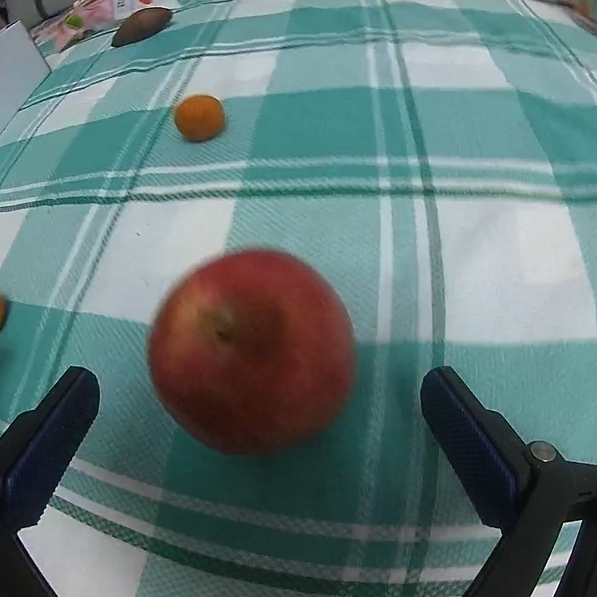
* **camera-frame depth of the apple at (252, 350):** 9.4 cm
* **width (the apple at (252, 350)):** 6.0 cm
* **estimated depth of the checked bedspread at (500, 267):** 14.4 cm
